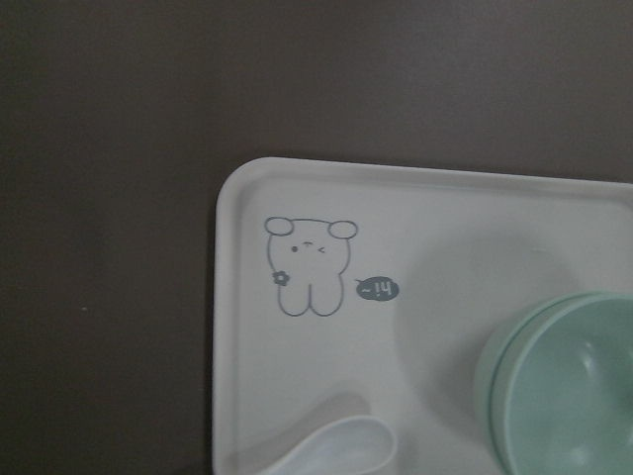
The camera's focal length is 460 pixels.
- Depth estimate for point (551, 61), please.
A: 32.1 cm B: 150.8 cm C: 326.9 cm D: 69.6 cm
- A: 32.1 cm
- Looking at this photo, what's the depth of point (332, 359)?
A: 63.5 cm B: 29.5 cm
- B: 29.5 cm
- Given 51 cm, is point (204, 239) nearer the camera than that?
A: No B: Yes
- B: Yes
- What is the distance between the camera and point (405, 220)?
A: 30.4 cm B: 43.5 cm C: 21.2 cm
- A: 30.4 cm
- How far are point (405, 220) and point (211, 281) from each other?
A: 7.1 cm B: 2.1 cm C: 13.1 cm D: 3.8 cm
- C: 13.1 cm
